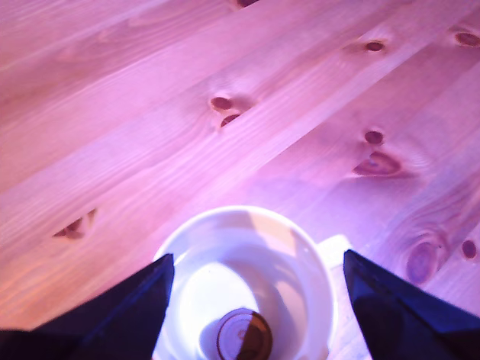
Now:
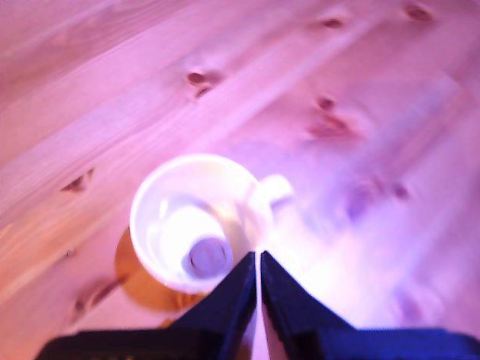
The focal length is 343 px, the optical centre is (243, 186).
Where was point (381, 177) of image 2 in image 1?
[443, 228]
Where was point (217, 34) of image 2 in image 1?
[247, 55]
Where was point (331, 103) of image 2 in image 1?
[379, 137]
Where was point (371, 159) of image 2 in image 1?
[430, 205]
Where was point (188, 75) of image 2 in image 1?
[213, 100]
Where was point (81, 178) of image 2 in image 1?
[79, 220]
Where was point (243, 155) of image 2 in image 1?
[276, 196]
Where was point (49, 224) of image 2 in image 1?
[36, 280]
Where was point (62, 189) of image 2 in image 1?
[56, 235]
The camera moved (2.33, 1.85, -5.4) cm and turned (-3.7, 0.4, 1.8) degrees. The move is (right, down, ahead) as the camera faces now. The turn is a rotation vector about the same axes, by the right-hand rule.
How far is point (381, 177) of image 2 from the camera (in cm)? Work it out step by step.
Same point in image 1: (443, 228)
Lens distortion: small
Corrected for the turn = (443, 228) rotated by (3.7, -0.4, -1.8) degrees = (440, 199)
Disparity in x = 440 - 381 = 59 px
Pixels from centre = 440 - 243 = 197 px
Depth = (focal length * move right - pixels from centre * move ahead) / disparity = (343 * 2.33 - 197 * (-5.4)) / 59 = (799.19 - (-1063.8)) / 59 = 1862.99 / 59 = 31.6 cm
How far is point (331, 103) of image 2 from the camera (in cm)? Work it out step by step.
Same point in image 1: (379, 137)
Lens distortion: small
Corrected for the turn = (379, 137) rotated by (3.7, -0.4, -1.8) degrees = (376, 110)
Disparity in x = 376 - 331 = 45 px
Pixels from centre = 376 - 243 = 133 px
Depth = (focal length * move right - pixels from centre * move ahead) / disparity = (343 * 2.33 - 133 * (-5.4)) / 45 = (799.19 - (-718.2)) / 45 = 1517.39 / 45 = 33.7 cm
